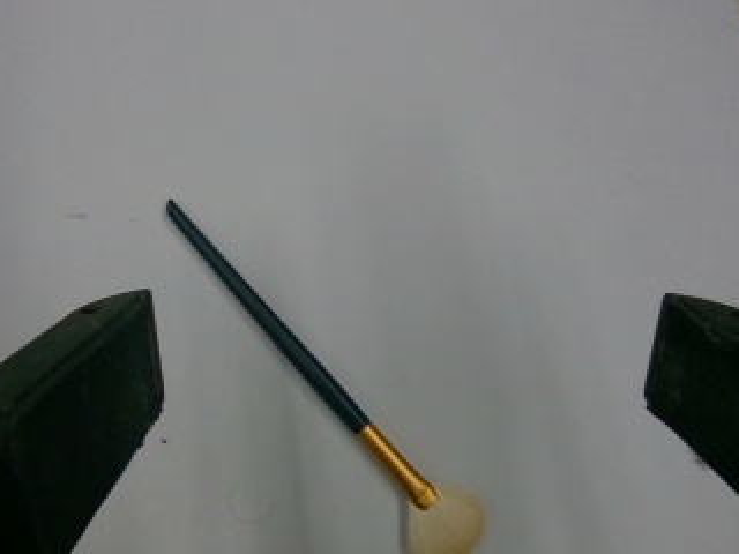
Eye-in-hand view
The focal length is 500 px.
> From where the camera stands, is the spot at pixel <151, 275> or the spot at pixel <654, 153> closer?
the spot at pixel <151, 275>
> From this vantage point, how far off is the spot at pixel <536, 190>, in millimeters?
228 mm
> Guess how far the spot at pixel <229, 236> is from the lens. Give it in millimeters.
187 mm
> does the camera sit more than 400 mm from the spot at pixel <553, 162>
nope
